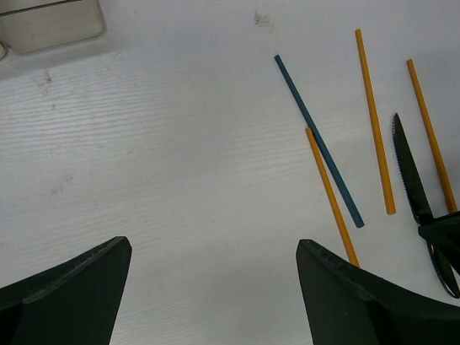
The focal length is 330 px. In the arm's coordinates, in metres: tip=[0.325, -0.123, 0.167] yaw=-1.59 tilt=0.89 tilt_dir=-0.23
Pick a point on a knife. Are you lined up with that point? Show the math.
Knife: pixel (422, 211)
Spot straight below the gripper: (177, 223)
Error right in the picture ≈ 0.256 m
Error up in the picture ≈ 0.011 m
Picture right, in the arm's axes = (cos(yaw), sin(yaw)) = (cos(-1.59), sin(-1.59)) = (-0.019, -1.000)
Picture up, in the arm's axes = (-sin(yaw), cos(yaw)) = (1.000, -0.019)
Move = error right × picture right + error up × picture up = 0.256 × (-0.019, -1.000) + 0.011 × (1.000, -0.019) = (0.006, -0.256) m
Goal = tip + move = (0.325, -0.123) + (0.006, -0.256) = (0.331, -0.379) m
Length of the move = √(0.006² + (-0.256)²) = 0.256 m
Lined up (within 0.02 m)? 0.256 ≥ 0.02, so no
